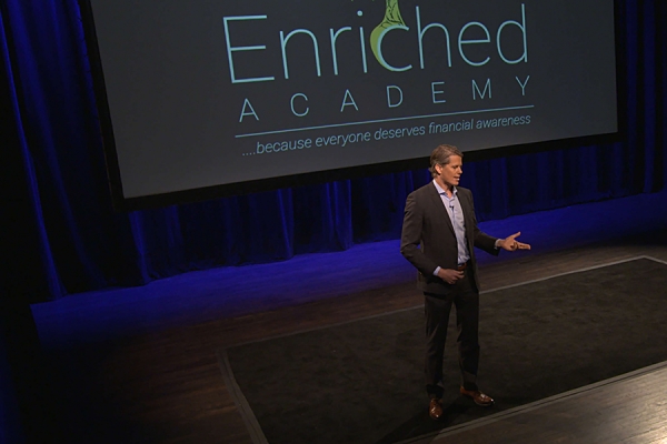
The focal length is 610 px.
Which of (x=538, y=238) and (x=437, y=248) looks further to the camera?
(x=538, y=238)

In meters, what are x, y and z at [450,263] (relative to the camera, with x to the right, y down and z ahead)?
(0.54, 0.19, 2.81)

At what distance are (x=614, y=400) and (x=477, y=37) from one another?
11.0 ft

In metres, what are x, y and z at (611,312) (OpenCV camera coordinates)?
(1.84, 0.60, 4.02)

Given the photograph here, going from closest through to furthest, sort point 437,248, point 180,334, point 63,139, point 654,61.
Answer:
point 437,248 < point 180,334 < point 63,139 < point 654,61

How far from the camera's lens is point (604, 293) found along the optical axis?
172 inches

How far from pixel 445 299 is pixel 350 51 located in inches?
106

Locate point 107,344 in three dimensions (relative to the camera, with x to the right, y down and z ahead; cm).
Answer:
(-160, 87, 431)

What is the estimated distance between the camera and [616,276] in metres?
4.69

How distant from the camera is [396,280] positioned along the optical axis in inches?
203

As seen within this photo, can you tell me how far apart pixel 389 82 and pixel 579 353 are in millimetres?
2603

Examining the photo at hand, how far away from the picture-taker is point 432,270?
8.89 ft

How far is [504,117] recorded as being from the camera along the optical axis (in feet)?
17.9

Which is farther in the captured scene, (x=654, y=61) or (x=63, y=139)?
(x=654, y=61)

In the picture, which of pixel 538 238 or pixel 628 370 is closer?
pixel 628 370

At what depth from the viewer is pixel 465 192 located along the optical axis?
290 cm

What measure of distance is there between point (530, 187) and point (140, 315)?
4.89 meters

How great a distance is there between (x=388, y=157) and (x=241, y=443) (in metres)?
2.85

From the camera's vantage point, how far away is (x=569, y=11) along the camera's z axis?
561 centimetres

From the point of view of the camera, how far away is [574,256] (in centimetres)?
534

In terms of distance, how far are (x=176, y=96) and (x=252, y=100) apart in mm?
566

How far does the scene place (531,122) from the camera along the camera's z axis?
18.3 ft

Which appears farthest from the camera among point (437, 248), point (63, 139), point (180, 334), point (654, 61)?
point (654, 61)
